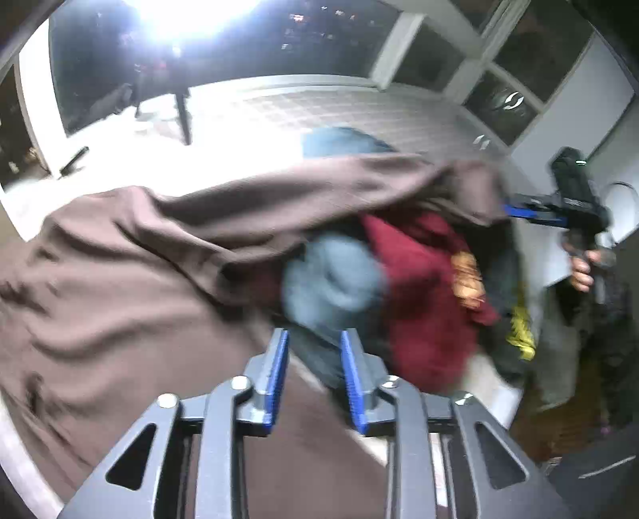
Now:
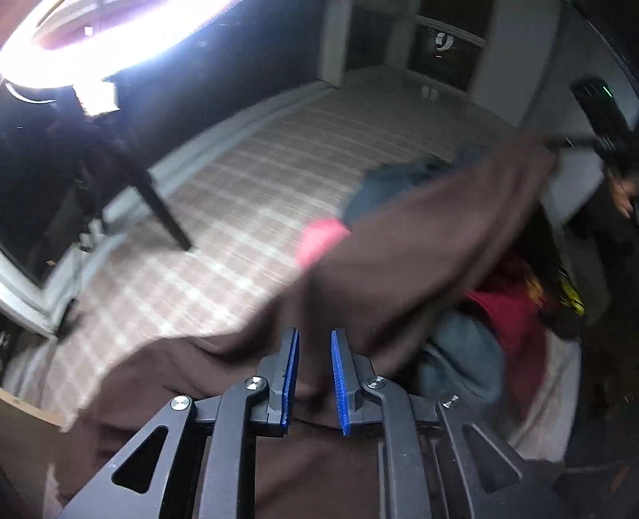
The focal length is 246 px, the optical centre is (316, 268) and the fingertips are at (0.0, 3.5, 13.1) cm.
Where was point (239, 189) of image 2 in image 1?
[247, 123]
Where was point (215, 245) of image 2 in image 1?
[208, 147]
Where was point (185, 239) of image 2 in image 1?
[189, 139]
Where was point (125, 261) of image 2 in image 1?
[140, 139]
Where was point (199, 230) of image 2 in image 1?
[202, 136]
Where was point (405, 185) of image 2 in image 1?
[363, 141]
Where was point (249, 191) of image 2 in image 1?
[254, 126]
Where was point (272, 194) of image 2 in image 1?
[269, 133]
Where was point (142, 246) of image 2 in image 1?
[157, 134]
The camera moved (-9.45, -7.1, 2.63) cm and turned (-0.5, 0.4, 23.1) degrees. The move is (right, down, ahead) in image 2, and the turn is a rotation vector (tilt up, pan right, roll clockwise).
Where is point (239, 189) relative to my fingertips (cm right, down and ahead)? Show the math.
Match in image 1: (247, 123)
Lens distortion: too large to triangulate
Depth ≈ 31.0 cm
Right of the camera ≈ -10.6 cm
Down from the camera ≈ -10.7 cm
Offset = (right, down, depth) - fingertips = (-10.6, -10.7, 31.0) - (0.0, 3.5, 13.1) = (-10.6, -14.2, 17.9) cm
Would closing now pinch that exact spot? no
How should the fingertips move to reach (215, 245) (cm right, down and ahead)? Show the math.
Match in image 1: (208, 147)
Lens distortion: too large to triangulate
Depth ≈ 26.1 cm
Right of the camera ≈ -11.4 cm
Down from the camera ≈ -2.7 cm
Offset = (right, down, depth) - fingertips = (-11.4, -2.7, 26.1) - (0.0, 3.5, 13.1) = (-11.4, -6.2, 13.0) cm
Would closing now pinch that exact spot? no
